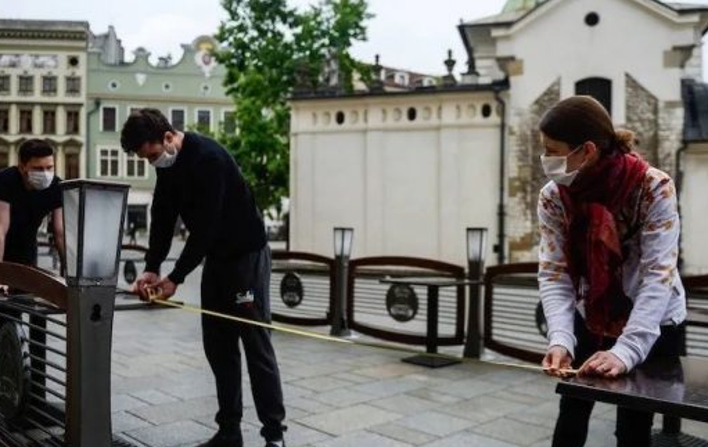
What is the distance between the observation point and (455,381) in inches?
256

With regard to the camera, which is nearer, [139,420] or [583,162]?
[583,162]

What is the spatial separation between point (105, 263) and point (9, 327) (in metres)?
1.33

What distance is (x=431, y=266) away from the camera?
846cm

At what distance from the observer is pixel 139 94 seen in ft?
172

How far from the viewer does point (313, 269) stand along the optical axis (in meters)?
9.69

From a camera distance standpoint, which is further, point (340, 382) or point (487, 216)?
point (487, 216)

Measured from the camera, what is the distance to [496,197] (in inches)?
878

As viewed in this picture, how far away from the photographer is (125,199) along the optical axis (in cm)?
297

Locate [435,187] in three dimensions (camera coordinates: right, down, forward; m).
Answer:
(2.81, -1.23, 22.83)

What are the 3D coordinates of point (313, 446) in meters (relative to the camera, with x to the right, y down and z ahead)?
(-0.27, 1.50, 4.48)

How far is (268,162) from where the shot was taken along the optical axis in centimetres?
2667

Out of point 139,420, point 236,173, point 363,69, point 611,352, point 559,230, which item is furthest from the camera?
point 363,69

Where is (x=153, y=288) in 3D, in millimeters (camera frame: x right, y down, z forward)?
(-1160, 377, 3917)

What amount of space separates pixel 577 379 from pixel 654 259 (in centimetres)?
65

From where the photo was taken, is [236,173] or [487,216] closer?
[236,173]

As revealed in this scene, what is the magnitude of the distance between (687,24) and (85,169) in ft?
149

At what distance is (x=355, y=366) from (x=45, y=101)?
175ft

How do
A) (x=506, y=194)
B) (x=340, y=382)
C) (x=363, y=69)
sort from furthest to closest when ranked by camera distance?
(x=363, y=69), (x=506, y=194), (x=340, y=382)

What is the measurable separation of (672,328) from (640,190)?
60cm

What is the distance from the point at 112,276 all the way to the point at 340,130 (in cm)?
2152

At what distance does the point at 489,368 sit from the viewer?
7056 millimetres

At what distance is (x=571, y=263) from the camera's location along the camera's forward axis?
285 cm
